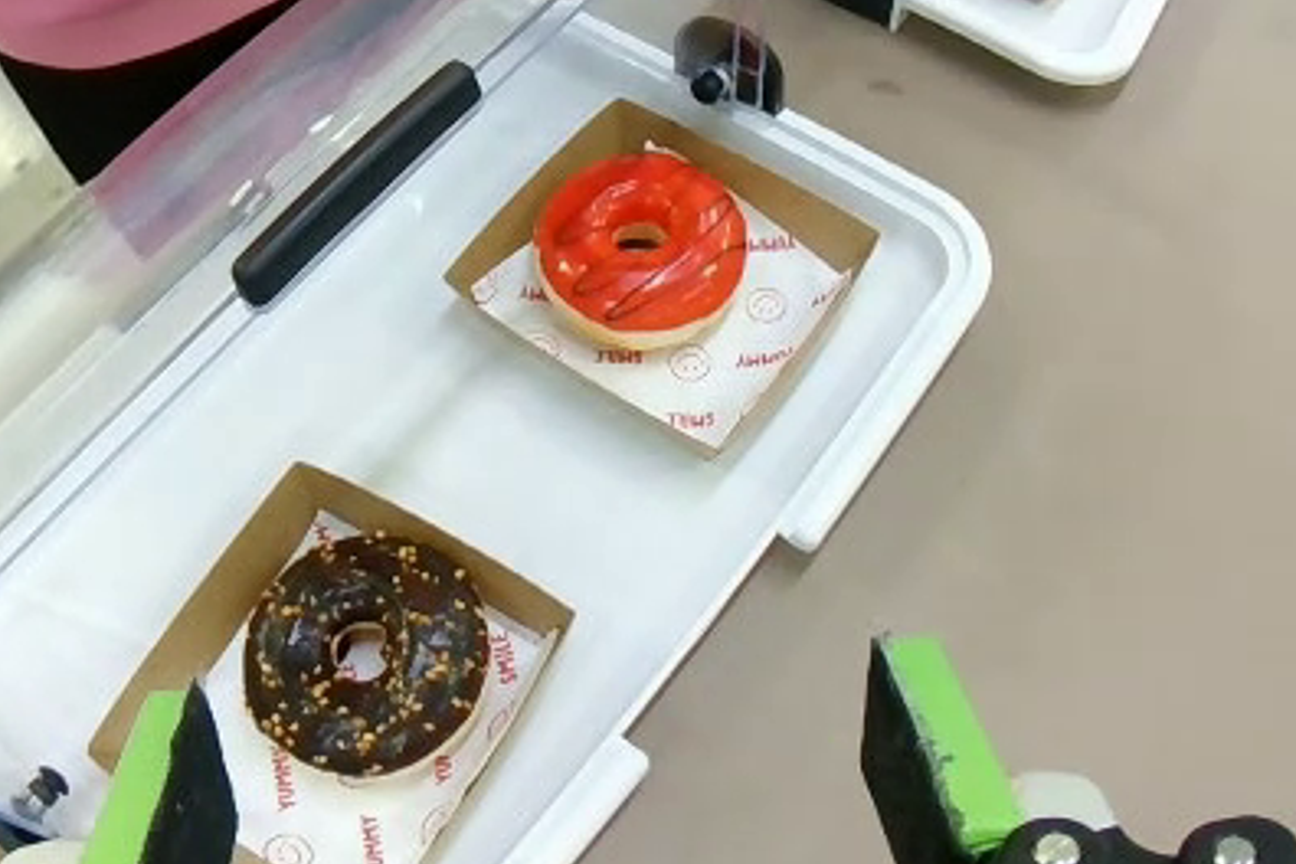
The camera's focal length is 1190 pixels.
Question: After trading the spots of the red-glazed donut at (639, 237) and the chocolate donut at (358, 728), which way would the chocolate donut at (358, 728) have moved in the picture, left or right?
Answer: Right.

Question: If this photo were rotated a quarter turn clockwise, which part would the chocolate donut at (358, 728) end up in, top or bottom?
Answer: Top.

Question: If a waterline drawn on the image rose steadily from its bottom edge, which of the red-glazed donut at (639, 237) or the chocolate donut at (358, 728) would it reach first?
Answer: The chocolate donut.

